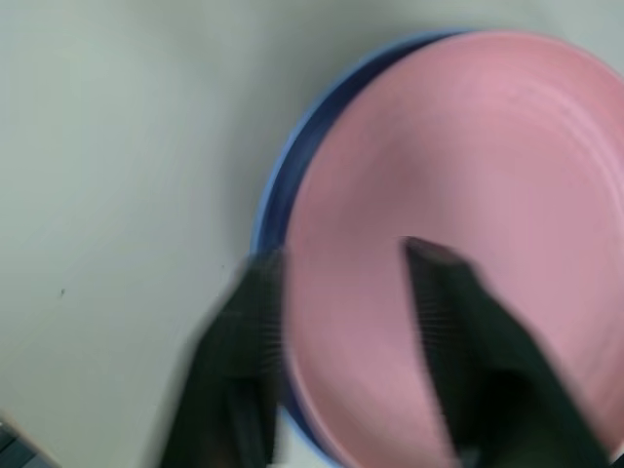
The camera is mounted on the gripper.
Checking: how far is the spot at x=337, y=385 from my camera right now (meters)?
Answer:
0.147 m.
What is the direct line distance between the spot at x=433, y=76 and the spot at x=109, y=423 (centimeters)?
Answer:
18.6 cm.
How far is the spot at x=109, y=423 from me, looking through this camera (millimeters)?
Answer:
143 mm.
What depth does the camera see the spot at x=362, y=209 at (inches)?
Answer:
6.1 in.
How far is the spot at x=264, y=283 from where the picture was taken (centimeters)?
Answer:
7.9 cm.
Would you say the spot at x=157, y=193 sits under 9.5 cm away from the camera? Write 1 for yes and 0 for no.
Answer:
0
